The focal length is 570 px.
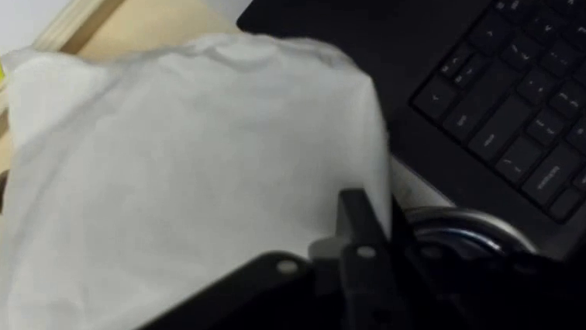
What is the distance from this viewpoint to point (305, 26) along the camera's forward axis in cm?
33.1

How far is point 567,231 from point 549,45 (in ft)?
0.33

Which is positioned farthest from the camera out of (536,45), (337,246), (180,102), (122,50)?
(536,45)

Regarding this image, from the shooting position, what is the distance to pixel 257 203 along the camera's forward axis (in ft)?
0.54

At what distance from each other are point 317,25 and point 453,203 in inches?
4.98

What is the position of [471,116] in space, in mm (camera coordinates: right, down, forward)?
(97, -27, 317)

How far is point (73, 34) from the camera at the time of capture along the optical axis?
0.20 metres

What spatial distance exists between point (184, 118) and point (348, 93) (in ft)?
0.16

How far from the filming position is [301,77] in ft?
0.55

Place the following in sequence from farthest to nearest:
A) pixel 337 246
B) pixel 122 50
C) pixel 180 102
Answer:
pixel 122 50, pixel 180 102, pixel 337 246

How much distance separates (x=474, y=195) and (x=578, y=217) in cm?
5.3

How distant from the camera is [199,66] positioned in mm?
167

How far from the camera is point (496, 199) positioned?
315 millimetres

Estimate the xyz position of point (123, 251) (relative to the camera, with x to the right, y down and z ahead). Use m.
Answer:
(-0.049, 0.025, 0.162)

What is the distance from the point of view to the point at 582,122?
1.024 ft

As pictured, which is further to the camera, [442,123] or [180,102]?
[442,123]

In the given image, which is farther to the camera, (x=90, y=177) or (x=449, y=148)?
(x=449, y=148)

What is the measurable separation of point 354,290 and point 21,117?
12.6 cm

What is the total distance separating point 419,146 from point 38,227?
0.717 feet

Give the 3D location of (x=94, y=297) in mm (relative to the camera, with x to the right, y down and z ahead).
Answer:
(-56, 37, 157)

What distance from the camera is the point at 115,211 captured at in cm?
16.3

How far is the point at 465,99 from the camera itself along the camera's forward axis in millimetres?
318

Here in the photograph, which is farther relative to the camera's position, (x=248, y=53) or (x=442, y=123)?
(x=442, y=123)
